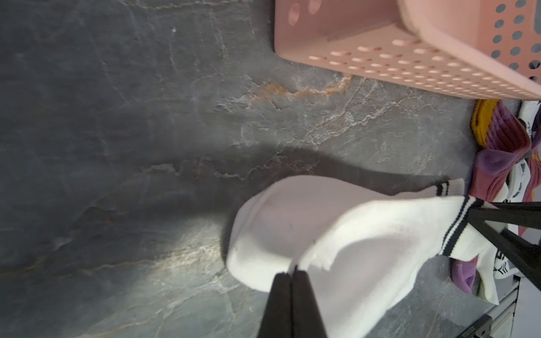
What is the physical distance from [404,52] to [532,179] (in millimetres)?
561

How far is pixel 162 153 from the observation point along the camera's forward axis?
113mm

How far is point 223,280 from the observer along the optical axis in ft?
0.462

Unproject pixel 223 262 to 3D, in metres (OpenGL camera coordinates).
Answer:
(-0.025, -0.046, -0.139)

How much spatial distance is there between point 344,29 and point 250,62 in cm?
5.7

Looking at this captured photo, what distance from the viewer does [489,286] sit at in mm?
356

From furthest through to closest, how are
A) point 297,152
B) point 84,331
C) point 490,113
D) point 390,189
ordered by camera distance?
point 490,113, point 390,189, point 297,152, point 84,331

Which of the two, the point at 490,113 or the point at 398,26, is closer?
the point at 398,26

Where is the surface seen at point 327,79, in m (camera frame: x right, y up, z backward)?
(0.038, 0.055, -0.156)

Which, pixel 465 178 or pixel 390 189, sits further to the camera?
pixel 465 178

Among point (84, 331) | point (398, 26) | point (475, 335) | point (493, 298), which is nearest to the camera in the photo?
point (398, 26)

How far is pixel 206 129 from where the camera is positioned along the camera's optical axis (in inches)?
4.79

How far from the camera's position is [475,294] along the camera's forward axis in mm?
381

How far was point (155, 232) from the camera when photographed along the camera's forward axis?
118 mm

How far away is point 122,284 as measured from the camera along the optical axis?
0.377 ft

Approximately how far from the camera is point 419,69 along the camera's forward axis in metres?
0.125

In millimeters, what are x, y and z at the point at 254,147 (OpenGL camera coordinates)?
(-9, 11, -137)

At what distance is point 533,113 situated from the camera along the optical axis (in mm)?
415

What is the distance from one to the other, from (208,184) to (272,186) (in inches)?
1.47

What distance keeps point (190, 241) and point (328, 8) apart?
0.381 feet

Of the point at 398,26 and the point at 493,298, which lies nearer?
the point at 398,26

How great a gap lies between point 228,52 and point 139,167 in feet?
0.214

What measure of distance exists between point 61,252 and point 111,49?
0.248ft
